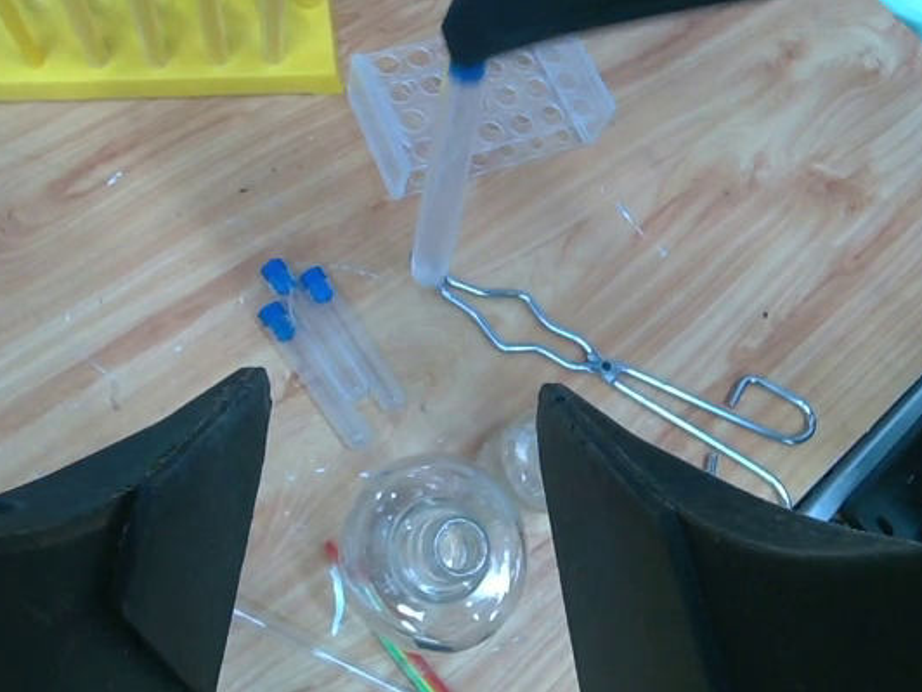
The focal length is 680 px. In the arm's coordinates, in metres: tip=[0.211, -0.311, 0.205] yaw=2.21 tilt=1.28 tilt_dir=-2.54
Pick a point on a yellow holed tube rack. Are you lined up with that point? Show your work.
Yellow holed tube rack: pixel (59, 35)
Going straight down, the gripper lands at: (352, 501)
Offset right in the image ≈ -0.177 m
Offset up in the image ≈ 0.238 m
Image right, in the arm's axes = (cos(yaw), sin(yaw)) = (cos(2.21), sin(2.21)) = (-0.597, 0.803)
Image up, in the arm's axes = (-sin(yaw), cos(yaw)) = (-0.803, -0.597)
Move = offset right × image right + offset up × image up = -0.177 × (-0.597, 0.803) + 0.238 × (-0.803, -0.597) = (-0.085, -0.284) m
Goal = tip + move = (0.211, -0.311) + (-0.085, -0.284) = (0.126, -0.595) m
Distance to move = √((-0.085)² + (-0.284)²) = 0.296 m
Lined up (within 0.02 m)? 0.296 ≥ 0.02, so no
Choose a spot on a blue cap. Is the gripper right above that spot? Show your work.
Blue cap: pixel (276, 319)
Going straight down, the gripper lands at: (352, 501)
Offset right in the image ≈ -0.043 m
Offset up in the image ≈ 0.085 m
Image right, in the arm's axes = (cos(yaw), sin(yaw)) = (cos(2.21), sin(2.21)) = (-0.597, 0.803)
Image up, in the arm's axes = (-sin(yaw), cos(yaw)) = (-0.803, -0.597)
Move = offset right × image right + offset up × image up = -0.043 × (-0.597, 0.803) + 0.085 × (-0.803, -0.597) = (-0.043, -0.085) m
Goal = tip + move = (0.211, -0.311) + (-0.043, -0.085) = (0.168, -0.396) m
Distance to move = √((-0.043)² + (-0.085)²) = 0.095 m
Lined up (within 0.02 m)? 0.095 ≥ 0.02, so no
